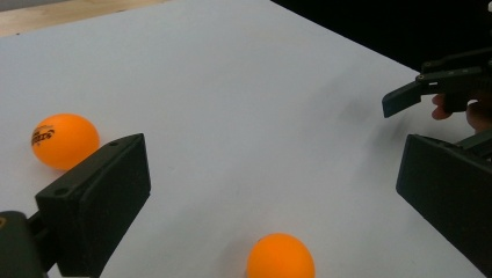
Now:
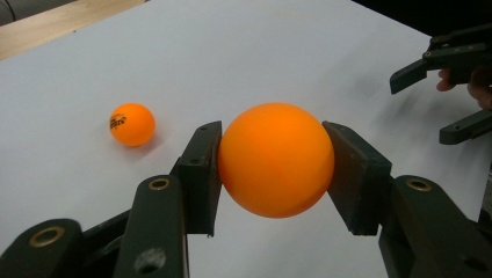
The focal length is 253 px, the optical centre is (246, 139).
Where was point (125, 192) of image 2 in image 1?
hidden
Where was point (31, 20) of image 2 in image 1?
out of view
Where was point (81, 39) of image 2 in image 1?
[24, 43]
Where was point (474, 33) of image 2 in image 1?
[465, 54]
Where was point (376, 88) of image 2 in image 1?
[363, 113]
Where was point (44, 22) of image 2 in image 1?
out of view
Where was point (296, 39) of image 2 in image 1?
[277, 60]
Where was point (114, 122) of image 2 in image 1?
[37, 136]
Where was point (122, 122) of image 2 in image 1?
[48, 136]
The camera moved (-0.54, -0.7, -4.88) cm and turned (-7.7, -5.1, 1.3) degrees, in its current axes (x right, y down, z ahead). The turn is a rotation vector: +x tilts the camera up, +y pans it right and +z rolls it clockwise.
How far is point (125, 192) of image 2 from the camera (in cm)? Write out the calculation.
Match in image 1: hidden, so can't triangulate
Depth by eye ≈ 22.0 cm
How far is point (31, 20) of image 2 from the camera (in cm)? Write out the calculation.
Match in image 1: out of view, so can't triangulate
Depth by eye ≈ 36.5 cm
